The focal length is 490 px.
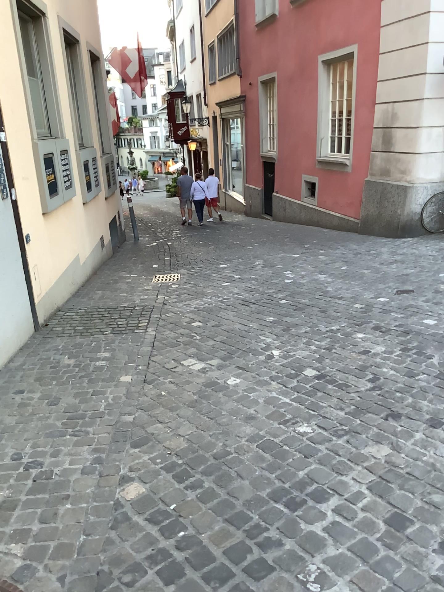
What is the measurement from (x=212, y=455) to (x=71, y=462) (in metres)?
0.69

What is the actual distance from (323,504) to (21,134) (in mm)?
4026

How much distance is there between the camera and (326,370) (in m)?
3.31

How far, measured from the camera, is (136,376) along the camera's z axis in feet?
11.2

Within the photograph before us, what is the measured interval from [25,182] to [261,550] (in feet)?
12.9

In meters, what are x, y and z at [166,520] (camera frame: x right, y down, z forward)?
(-0.22, 0.92, 1.96)

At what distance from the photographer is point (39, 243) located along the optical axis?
4922 mm

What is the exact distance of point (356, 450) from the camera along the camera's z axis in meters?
2.34

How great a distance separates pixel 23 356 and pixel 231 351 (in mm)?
1663

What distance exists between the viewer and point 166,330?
436 cm

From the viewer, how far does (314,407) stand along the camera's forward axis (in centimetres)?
281

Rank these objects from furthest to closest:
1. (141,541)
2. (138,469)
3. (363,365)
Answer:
(363,365) → (138,469) → (141,541)

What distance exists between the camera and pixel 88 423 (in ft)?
9.12

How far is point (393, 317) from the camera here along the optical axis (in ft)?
13.9

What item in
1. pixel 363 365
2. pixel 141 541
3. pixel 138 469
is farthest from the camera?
pixel 363 365

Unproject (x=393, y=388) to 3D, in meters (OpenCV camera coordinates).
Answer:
(1.04, 0.60, 2.97)

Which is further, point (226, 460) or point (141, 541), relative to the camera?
point (226, 460)

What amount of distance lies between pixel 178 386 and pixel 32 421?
0.91 meters

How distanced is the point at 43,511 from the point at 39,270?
3.25m

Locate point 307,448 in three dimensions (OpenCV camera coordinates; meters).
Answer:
(0.42, 0.77, 2.38)

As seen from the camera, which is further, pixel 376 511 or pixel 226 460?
pixel 226 460

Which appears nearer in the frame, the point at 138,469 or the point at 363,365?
the point at 138,469

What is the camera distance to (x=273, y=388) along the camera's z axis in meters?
3.09
